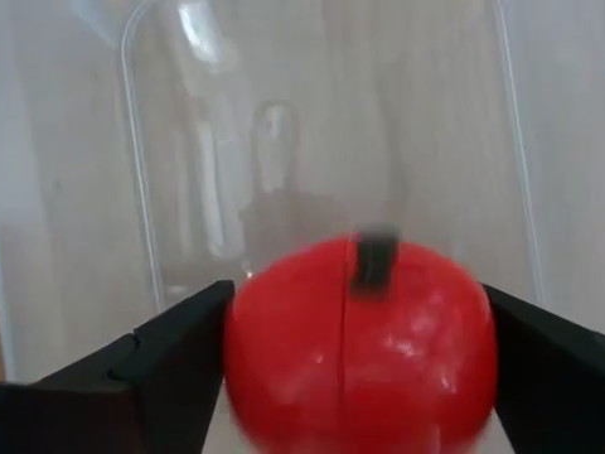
### Depth of the red round fruit at x=361, y=341 from the viewer?
Approximately 7.0 cm

### How do the surface at x=277, y=429 and the surface at x=216, y=59 compare, which is closer to the camera?
The surface at x=277, y=429

### What depth does the camera see the surface at x=242, y=362 at?
Approximately 7.6 cm

### Find the distance between the surface at x=224, y=62 and the red round fruit at x=361, y=341.
Approximately 9.5 cm

